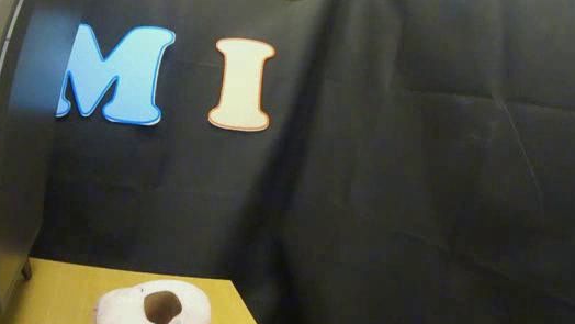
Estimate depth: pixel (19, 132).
Approx. 29.3 cm.
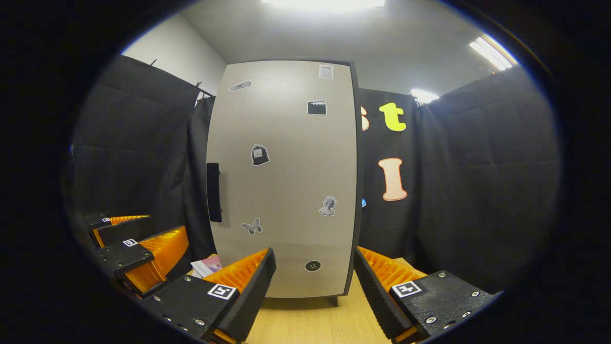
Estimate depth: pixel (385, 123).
Approx. 110.1 cm.
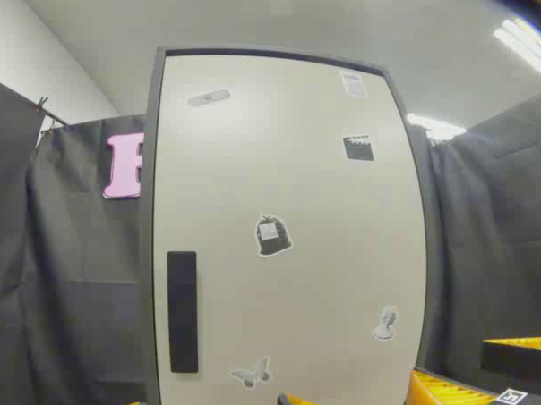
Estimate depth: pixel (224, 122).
Approx. 36.8 cm.
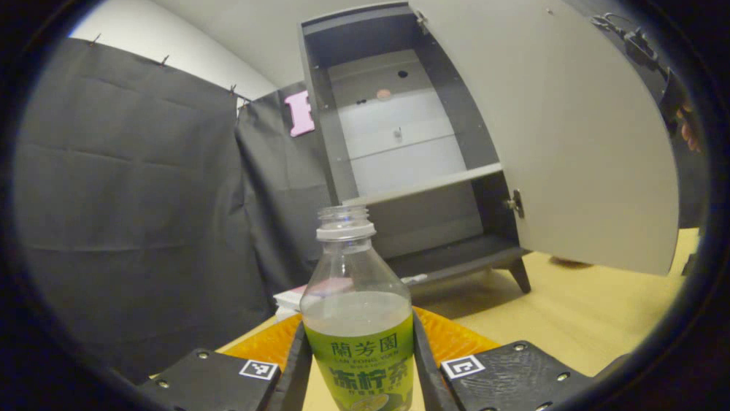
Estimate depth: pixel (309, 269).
Approx. 112.5 cm.
